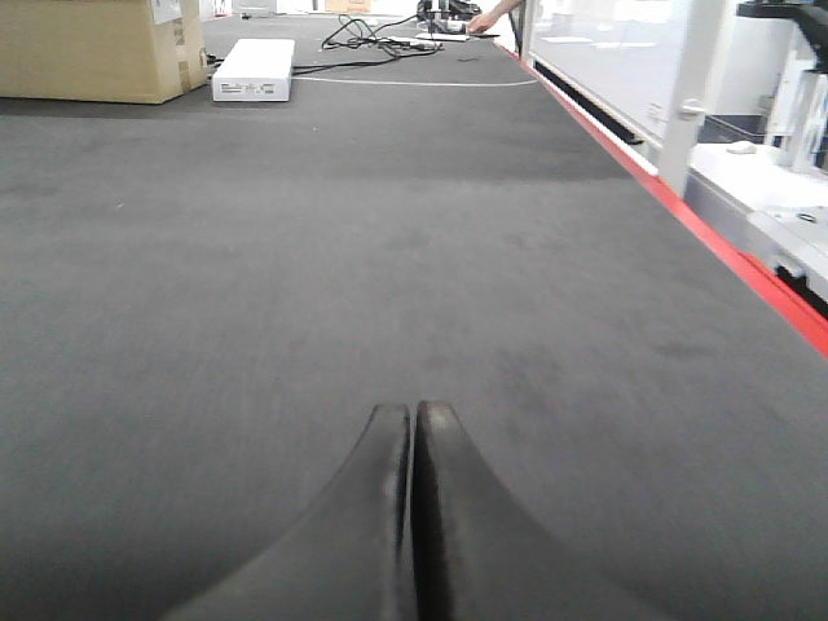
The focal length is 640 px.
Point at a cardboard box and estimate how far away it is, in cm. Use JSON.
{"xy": [91, 51], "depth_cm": 111.6}
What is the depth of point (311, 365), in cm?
43.1
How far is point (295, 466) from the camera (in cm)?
35.0
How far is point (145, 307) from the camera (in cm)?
49.5
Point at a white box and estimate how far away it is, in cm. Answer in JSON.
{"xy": [254, 74], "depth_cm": 122.0}
